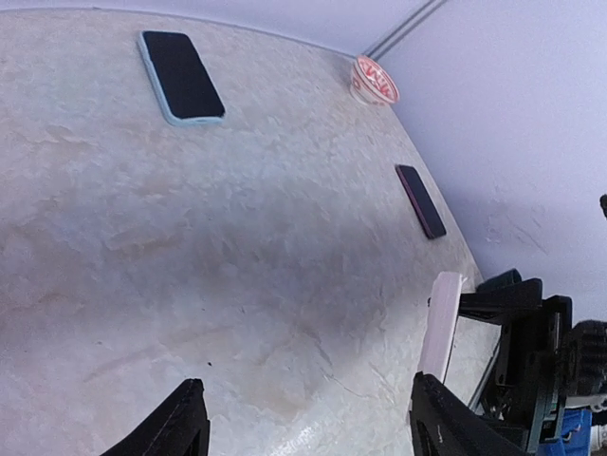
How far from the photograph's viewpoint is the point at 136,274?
237 mm

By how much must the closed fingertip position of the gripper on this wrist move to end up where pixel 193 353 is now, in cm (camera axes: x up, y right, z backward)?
(-4.6, -8.8, -14.5)

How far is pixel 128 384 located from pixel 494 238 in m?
0.75

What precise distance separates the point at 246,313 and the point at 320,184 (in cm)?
20.4

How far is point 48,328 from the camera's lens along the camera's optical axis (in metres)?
0.18

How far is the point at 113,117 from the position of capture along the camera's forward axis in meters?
0.28

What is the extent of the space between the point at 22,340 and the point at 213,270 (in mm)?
170

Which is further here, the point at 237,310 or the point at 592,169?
the point at 592,169

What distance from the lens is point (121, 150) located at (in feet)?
0.88

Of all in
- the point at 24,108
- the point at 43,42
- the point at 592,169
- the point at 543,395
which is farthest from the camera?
the point at 592,169

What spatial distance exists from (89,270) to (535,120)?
2.574 ft

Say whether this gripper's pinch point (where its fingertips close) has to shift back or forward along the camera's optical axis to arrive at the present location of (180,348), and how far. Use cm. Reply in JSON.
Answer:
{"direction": "forward", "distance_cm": 14.1}

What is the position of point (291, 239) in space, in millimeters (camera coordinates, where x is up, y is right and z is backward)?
(-12, -14, -355)

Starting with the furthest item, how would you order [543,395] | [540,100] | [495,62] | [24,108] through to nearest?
[495,62], [540,100], [24,108], [543,395]

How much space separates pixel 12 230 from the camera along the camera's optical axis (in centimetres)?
18.2

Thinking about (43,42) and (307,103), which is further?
(307,103)

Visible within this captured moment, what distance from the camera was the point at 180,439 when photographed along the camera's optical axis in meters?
0.07

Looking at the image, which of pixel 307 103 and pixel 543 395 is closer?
pixel 543 395

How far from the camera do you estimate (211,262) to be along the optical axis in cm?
28.4

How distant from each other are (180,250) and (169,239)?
1.3cm

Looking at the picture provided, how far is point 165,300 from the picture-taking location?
9.59 inches

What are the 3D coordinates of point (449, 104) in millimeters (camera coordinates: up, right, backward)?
(291, 337, -695)

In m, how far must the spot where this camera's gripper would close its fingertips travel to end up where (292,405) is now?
0.21

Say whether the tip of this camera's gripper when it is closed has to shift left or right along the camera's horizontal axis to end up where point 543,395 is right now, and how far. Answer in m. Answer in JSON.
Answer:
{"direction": "right", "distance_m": 0.148}

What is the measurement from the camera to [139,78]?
0.31m

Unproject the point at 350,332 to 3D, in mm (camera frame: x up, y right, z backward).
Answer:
(-112, 50, -351)

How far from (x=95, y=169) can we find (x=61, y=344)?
14.7cm
